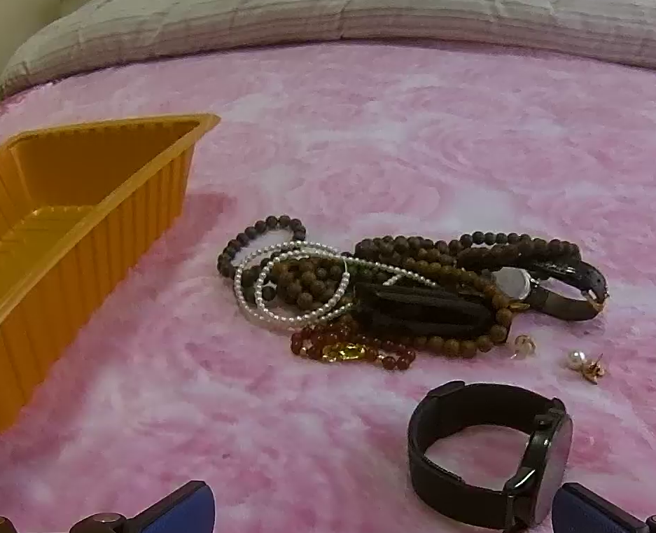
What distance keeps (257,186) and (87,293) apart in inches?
6.61

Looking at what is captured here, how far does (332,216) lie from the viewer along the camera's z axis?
351 mm

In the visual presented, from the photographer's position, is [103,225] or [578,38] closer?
[103,225]

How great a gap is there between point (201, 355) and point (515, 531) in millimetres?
164

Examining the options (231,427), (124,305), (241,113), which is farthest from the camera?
(241,113)

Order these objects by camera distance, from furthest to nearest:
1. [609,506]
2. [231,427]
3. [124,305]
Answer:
[124,305], [231,427], [609,506]

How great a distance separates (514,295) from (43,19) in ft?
7.665

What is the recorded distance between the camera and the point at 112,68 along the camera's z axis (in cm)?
77.9

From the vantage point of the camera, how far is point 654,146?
0.431 meters

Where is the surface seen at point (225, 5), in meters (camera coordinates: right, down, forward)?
(-0.161, -0.398, 0.713)

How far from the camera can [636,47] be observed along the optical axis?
0.624 meters

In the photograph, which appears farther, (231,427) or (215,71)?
(215,71)

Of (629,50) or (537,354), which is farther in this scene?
(629,50)

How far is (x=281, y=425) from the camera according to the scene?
20.7cm

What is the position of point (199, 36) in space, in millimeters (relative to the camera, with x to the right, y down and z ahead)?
(-200, -356, 732)

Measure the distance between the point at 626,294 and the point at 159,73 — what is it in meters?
0.670

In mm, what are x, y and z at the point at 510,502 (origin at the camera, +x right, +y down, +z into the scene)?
(58, 74, 147)

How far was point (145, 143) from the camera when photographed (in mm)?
349

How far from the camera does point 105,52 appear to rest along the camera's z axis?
30.18 inches

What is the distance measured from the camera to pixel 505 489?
14.5cm

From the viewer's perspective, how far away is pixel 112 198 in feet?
0.847

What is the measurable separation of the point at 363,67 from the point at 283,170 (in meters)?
0.278

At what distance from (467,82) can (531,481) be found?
513mm
